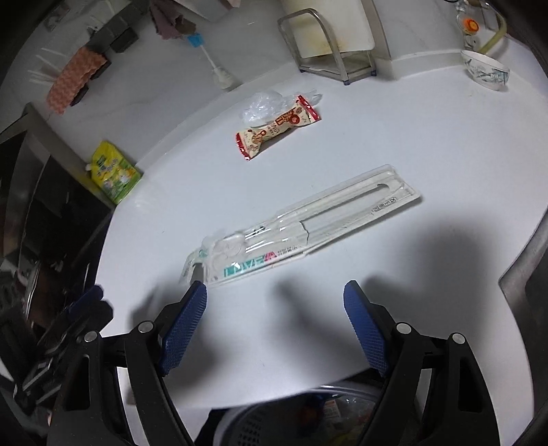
Q1. What distance is pixel x=390, y=102 from the camera at? Use mm.
A1. That's 231 millimetres.

Q2. What distance is pixel x=128, y=202 from the camera at? Use mm.
A2. That's 462 millimetres.

Q3. What distance is pixel x=229, y=95 from the camera at? Use mm.
A3. That's 451 millimetres.

Q4. What distance is pixel x=136, y=248 from the camera at? Use mm.
A4. That's 307 millimetres.

Q5. What distance is pixel x=261, y=375 from the camera at? Use mm.
A5. That's 132 millimetres.

Q6. What distance is pixel x=181, y=68 from the camera at? Use mm.
A6. That's 358 millimetres.

Q7. How far is pixel x=229, y=95 to pixel x=128, y=202? Use mm.
A7. I'd say 390 millimetres.

Q8. Could you estimate how far pixel x=189, y=94 is from the camera? Use mm.
A8. Maybe 420 millimetres.

